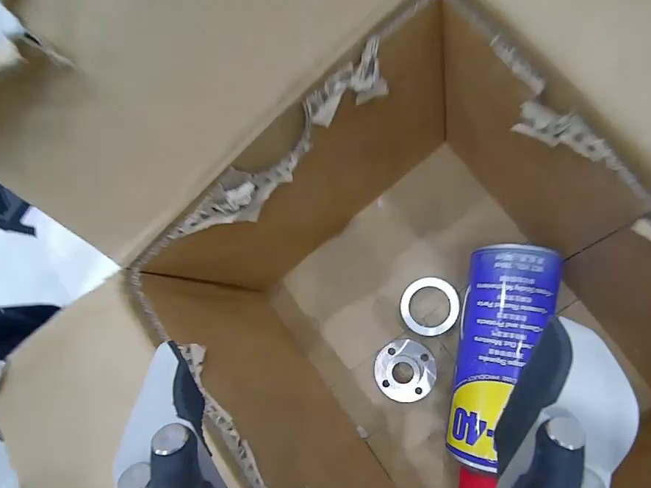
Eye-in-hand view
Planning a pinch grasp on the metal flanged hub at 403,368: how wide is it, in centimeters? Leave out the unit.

5.4

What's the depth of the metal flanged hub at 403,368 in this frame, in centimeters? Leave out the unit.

32.0

